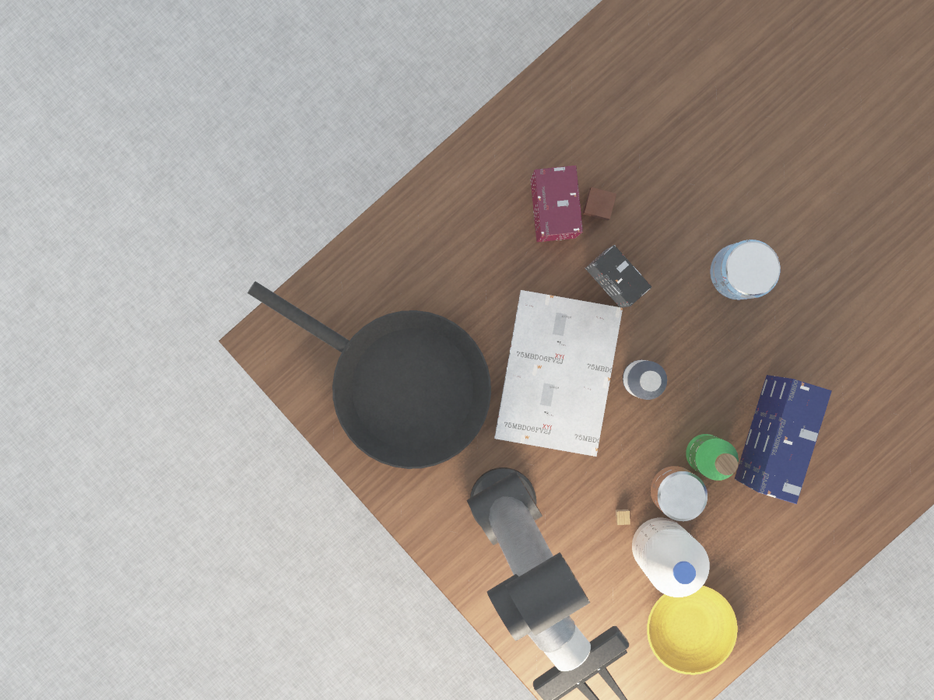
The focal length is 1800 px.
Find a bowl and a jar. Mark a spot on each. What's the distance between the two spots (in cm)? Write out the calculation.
Bowl: pixel (692, 631), depth ≈ 275.6 cm
Jar: pixel (745, 270), depth ≈ 260.5 cm
Gap in the image plane ≈ 55.0 cm
Depth gap = 275.6 − 260.5 = 15.1 cm
Straight-line distance = √(gap in the image plane² + depth gap²) = √(55.0² + 15.1²) = 57.0 cm
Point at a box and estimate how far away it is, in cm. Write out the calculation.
Pixel: (782, 437)
Edges: (764, 494), (799, 381)
Size in the image = √((799 − 764)² + (494 − 381)²) = 118 px
Actual size ≈ 16.6 cm
Depth = focal length × actual size ÷ size in the image = 1800 × 16.6 ÷ 118 = 253.2 cm
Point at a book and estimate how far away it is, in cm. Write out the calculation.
Pixel: (558, 372)
Edges: (545, 446), (571, 299)
Size in the image = √((571 − 545)² + (446 − 299)²) = 149 px
Actual size ≈ 22.9 cm
Depth = focal length × actual size ÷ size in the image = 1800 × 22.9 ÷ 149 = 276.6 cm
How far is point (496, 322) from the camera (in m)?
2.755
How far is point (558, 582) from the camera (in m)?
2.312
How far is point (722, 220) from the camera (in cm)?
275.3
